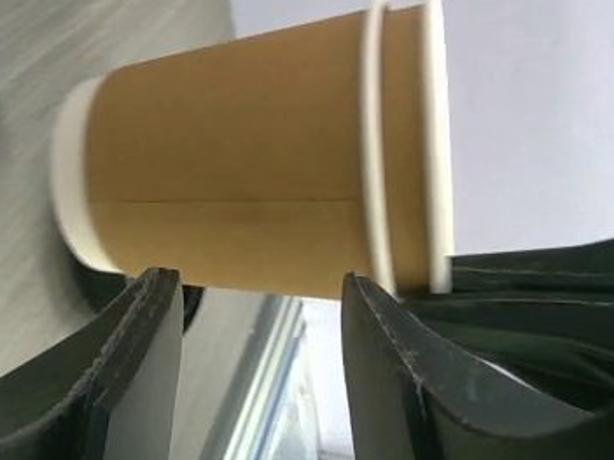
The picture puts point x=394, y=406 at a depth of 9.1 cm.
Seen from the camera, point x=34, y=177 lies at a depth of 25.6 cm.
The distance separating point x=210, y=146 and point x=240, y=441 is roughly 40.6 cm.
From the viewpoint of this photo, point x=6, y=114 is 23.8 cm away.
Between point x=240, y=441 and point x=307, y=324, the more distant from the lens is point x=307, y=324.
Looking through the camera, point x=590, y=457 is about 4.4 cm away.
The picture puts point x=210, y=146 at a depth of 16.5 cm.
